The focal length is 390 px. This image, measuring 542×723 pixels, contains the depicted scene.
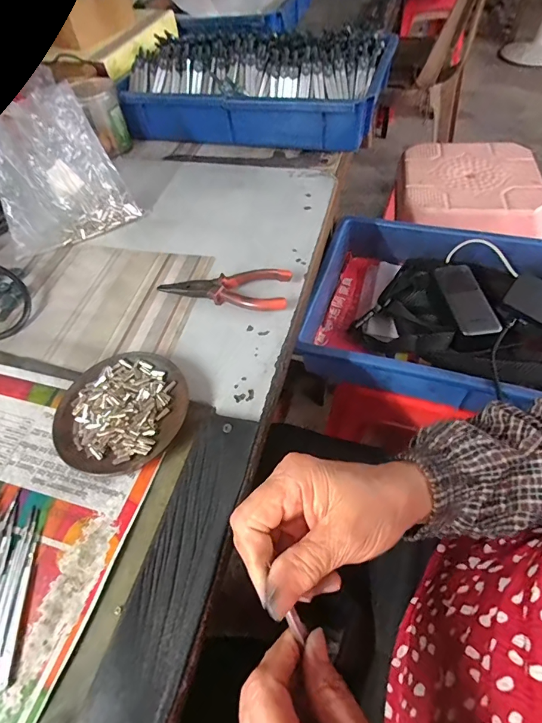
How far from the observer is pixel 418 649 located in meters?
0.306

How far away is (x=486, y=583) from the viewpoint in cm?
28.5

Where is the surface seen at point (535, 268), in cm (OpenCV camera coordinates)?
(40.5, -14.2, 60.2)

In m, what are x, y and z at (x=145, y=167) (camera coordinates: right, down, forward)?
(-0.200, -0.310, 0.627)

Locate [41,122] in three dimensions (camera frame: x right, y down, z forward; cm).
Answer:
(-27.0, -28.1, 46.3)

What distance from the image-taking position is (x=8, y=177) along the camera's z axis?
490 millimetres

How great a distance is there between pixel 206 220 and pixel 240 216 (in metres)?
0.046

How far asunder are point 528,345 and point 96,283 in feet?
1.842

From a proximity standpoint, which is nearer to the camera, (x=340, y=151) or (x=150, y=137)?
(x=340, y=151)

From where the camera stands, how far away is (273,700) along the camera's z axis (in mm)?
180

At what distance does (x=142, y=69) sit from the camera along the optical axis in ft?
2.152

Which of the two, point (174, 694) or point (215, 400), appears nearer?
point (174, 694)

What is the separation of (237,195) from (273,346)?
11.06 inches

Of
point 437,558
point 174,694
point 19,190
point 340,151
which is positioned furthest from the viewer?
point 340,151

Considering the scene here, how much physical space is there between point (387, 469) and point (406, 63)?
1.567 m

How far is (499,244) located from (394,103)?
126.2cm

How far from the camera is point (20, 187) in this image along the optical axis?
0.497 meters

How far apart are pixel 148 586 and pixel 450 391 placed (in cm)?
38.6

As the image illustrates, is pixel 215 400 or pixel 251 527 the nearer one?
pixel 251 527

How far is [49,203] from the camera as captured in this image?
51.1cm

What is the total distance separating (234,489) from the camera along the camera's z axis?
11.86 inches

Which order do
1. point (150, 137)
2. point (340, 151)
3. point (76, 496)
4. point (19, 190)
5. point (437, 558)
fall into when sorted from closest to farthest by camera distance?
point (76, 496)
point (437, 558)
point (19, 190)
point (340, 151)
point (150, 137)

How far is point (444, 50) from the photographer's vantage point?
4.416 ft
